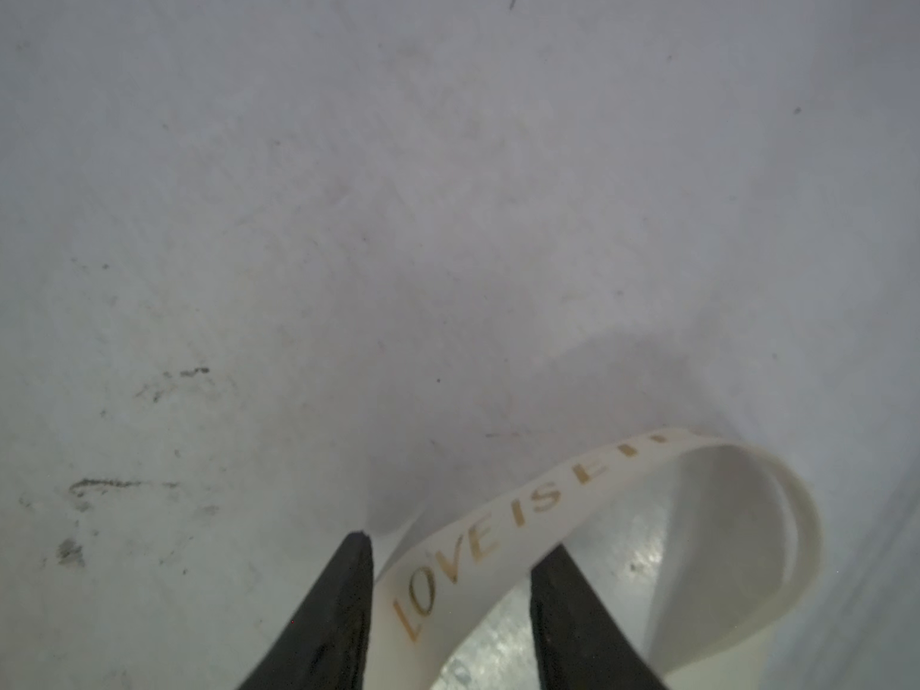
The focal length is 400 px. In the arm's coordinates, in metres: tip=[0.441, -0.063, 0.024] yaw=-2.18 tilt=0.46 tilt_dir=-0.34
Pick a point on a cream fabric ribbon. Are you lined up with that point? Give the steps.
Cream fabric ribbon: pixel (439, 589)
Spot straight below the gripper: (441, 551)
Gap right in the image: about 0.001 m
Gap up in the image: about -0.002 m
Image right, in the arm's axes = (cos(yaw), sin(yaw)) = (cos(-2.18), sin(-2.18)) = (-0.572, -0.820)
Image up, in the arm's axes = (-sin(yaw), cos(yaw)) = (0.820, -0.572)
Move = gap right * image right + gap up * image up = 0.001 * (-0.572, -0.820) + (-0.002) * (0.820, -0.572) = (-0.002, 0.000) m
Goal = tip + move = (0.441, -0.063) + (-0.002, 0.000) = (0.439, -0.063) m
Distance to move = sqrt((-0.002)^2 + 0.000^2) = 0.002 m
Lined up (within 0.02 m)? 0.002 < 0.02, so yes
